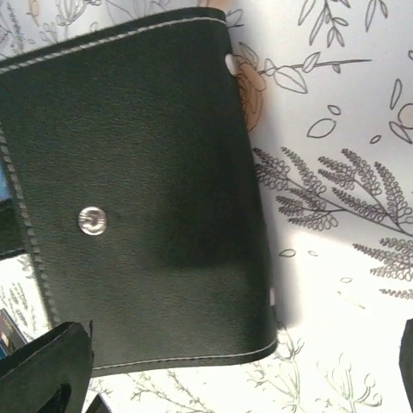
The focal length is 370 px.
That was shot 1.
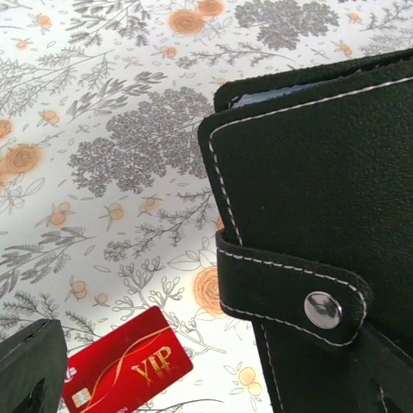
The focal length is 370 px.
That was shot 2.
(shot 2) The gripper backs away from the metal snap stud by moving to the left.
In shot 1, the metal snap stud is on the left.
